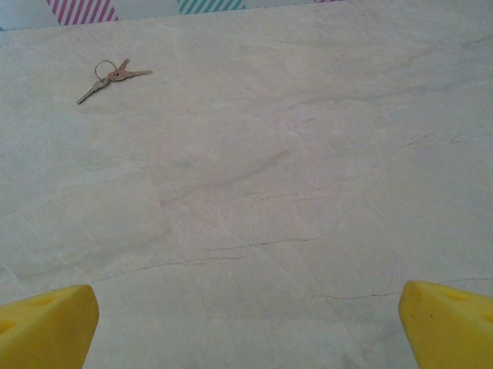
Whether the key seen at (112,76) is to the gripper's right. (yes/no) no
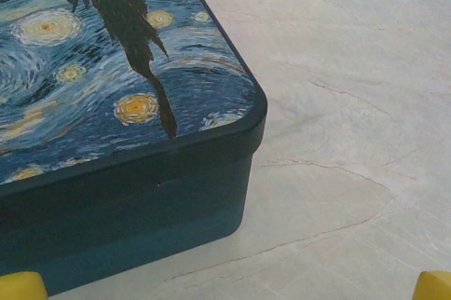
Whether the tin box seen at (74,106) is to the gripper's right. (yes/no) no
